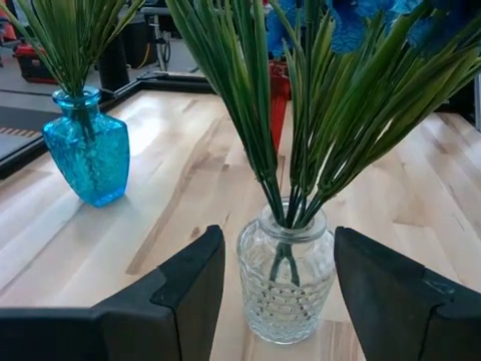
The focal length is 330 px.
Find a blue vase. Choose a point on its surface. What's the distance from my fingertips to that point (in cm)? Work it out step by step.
Where the fingertips would meet: at (281, 240), depth ≈ 11.0 cm
Blue vase: at (86, 135), depth ≈ 33.4 cm
Ahead = object depth - fingertip depth = 33.4 - 11.0 = 22.4 cm
Right of the fingertips ≈ -18.0 cm
Down from the fingertips ≈ -6.8 cm
Distance = √(ahead² + right² + down²) = √(22.4² + (-18.0)² + (-6.8)²) = 29.5 cm
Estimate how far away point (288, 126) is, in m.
0.599
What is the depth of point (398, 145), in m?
0.545
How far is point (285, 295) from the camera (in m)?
0.200
